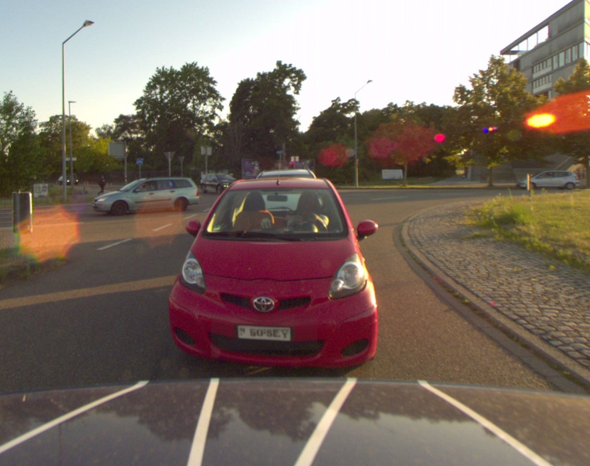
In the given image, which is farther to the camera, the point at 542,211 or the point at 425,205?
the point at 425,205

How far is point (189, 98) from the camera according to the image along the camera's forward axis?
216 feet

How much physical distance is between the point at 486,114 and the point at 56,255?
145 feet

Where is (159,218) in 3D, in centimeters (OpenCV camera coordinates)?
(-518, -49, 1459)

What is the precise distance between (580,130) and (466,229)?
4202 centimetres

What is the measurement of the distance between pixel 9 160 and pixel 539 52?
92.8m

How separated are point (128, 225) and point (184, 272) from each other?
33.4 feet

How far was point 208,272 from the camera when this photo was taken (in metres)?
3.28

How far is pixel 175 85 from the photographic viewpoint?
58.0 m

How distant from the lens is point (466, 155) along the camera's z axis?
146 ft

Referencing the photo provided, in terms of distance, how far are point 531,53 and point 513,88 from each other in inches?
2116

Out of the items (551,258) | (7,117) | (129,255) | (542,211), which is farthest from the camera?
(7,117)

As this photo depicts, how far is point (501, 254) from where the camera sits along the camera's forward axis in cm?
814

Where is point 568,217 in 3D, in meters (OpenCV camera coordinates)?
(6.76, -0.51, 12.07)

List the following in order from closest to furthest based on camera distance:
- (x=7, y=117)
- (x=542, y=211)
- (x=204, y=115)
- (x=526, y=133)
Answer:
(x=542, y=211) < (x=7, y=117) < (x=526, y=133) < (x=204, y=115)

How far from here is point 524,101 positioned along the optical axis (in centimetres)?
4513

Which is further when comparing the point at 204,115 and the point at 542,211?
the point at 204,115

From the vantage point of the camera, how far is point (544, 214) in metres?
12.8

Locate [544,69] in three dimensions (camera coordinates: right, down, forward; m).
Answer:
(46.64, -32.06, 85.82)

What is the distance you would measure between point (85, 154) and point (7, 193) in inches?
1914

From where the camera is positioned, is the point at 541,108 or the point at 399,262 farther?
the point at 541,108

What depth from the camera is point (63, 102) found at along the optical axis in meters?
20.9

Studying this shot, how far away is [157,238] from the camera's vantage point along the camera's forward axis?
10.3 m
